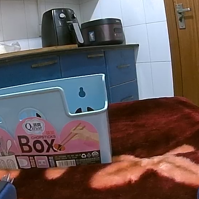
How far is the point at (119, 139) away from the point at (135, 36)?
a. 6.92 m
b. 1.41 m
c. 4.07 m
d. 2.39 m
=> b
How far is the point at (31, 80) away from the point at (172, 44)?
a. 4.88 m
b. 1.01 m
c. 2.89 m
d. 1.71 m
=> b
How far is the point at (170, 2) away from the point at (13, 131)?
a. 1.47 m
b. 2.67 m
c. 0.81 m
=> a
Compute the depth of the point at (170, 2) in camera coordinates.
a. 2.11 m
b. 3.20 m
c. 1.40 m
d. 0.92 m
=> c
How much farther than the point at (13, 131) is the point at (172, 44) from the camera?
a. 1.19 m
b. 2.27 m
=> a
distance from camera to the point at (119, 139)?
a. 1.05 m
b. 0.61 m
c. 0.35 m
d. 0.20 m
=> c
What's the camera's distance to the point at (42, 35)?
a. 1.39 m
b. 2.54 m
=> a
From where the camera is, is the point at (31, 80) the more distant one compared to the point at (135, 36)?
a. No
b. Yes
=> a
